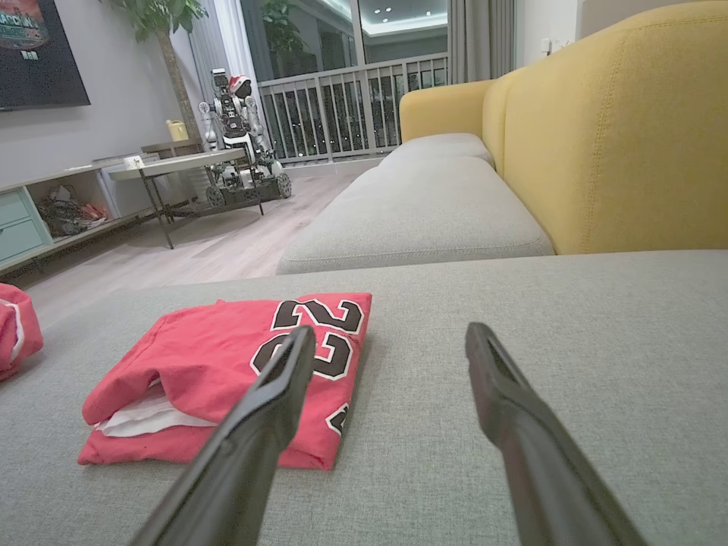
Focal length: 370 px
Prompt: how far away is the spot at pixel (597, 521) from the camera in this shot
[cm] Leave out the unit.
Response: 5.0

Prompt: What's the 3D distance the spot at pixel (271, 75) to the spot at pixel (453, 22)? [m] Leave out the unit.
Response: 1.944

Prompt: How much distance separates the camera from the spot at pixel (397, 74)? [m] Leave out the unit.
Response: 3.828

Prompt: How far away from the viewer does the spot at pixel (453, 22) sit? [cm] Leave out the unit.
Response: 339.3

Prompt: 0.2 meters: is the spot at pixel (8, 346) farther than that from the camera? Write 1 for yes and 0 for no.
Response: 1

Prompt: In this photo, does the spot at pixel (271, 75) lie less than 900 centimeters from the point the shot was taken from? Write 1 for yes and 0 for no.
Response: 1

